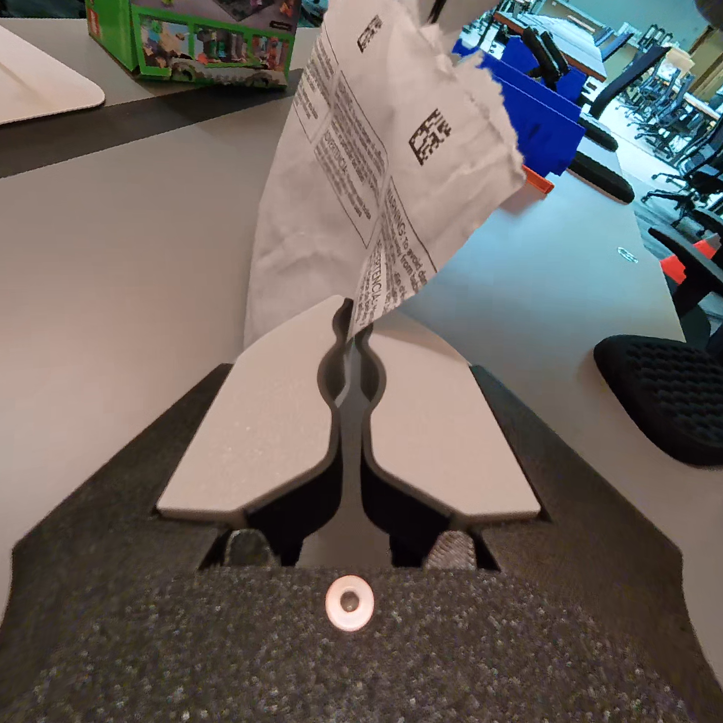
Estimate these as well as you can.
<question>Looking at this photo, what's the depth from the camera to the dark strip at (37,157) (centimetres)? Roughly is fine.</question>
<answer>Estimated at 25cm.</answer>
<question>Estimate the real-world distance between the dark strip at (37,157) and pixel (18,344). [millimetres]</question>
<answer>The distance is about 158mm.</answer>
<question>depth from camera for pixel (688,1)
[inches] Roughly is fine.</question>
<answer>About 175in from the camera.</answer>
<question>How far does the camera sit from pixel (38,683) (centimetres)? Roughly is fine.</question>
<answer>It's about 4cm away.</answer>
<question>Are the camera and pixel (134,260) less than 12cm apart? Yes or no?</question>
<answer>No.</answer>
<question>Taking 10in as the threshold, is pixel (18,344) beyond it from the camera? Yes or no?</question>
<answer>No.</answer>
